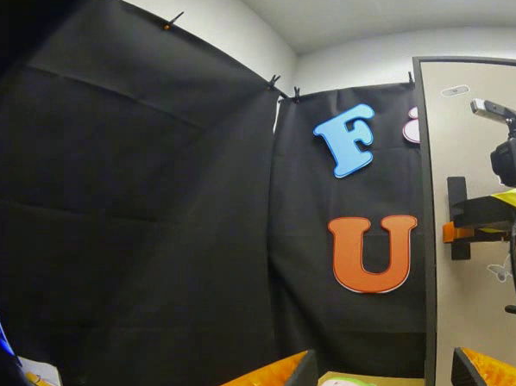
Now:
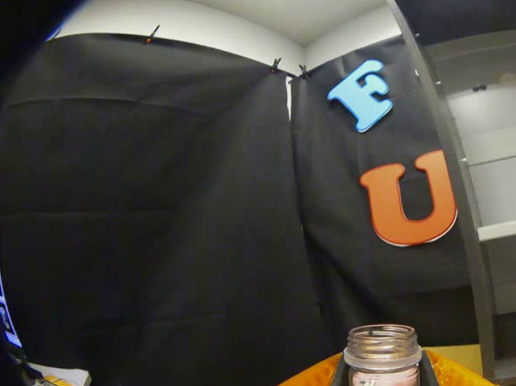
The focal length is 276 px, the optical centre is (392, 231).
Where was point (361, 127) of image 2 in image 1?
[338, 173]
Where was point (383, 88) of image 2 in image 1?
[368, 138]
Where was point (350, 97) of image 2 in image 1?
[335, 139]
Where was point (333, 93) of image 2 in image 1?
[320, 129]
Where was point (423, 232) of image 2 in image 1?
[376, 283]
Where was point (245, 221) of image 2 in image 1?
[217, 244]
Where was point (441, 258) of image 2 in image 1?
[389, 308]
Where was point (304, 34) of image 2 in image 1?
[305, 44]
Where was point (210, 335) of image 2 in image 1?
[175, 348]
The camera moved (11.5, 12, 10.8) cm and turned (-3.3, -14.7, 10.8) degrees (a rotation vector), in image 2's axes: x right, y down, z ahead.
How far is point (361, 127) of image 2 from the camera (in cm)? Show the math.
In image 1: (338, 173)
Lens distortion: too large to triangulate
Estimated depth ≈ 88.5 cm
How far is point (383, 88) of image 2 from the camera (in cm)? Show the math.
In image 1: (368, 138)
Lens distortion: too large to triangulate
Estimated depth ≈ 86.6 cm
